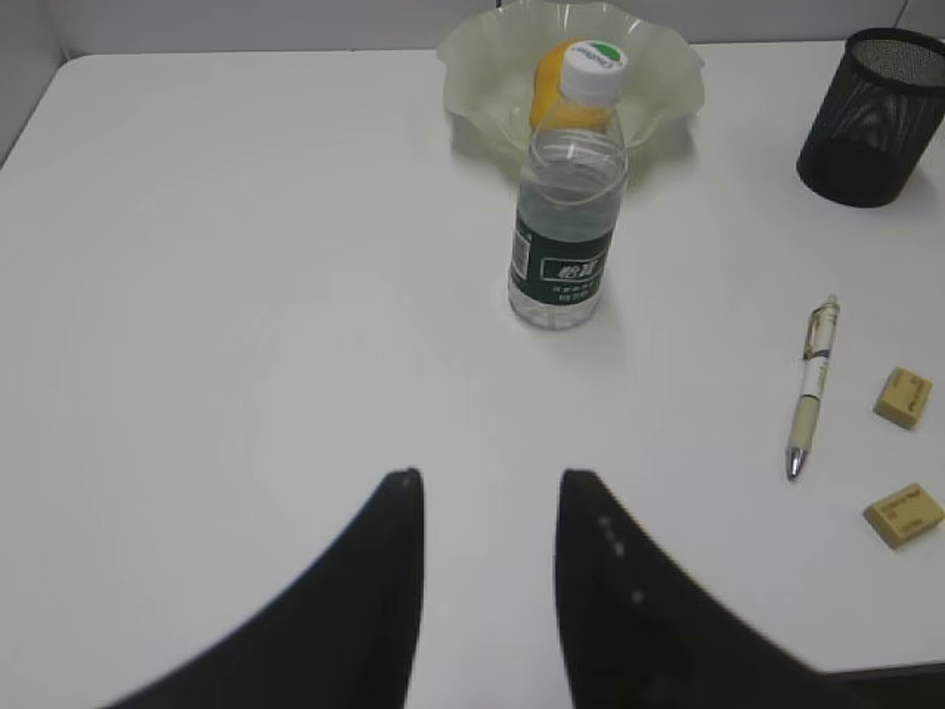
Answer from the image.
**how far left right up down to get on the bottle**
right: 46 millimeters, up: 11 millimeters

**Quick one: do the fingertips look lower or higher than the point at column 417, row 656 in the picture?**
higher

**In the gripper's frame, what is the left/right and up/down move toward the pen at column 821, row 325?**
right: 208 millimeters, down: 83 millimeters

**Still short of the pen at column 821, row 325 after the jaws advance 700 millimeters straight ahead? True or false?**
false

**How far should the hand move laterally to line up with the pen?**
right: 208 millimeters

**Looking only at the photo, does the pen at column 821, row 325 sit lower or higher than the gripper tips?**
higher

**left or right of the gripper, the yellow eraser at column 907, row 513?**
right

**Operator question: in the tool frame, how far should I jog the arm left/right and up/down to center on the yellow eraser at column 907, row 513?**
right: 211 millimeters, down: 140 millimeters

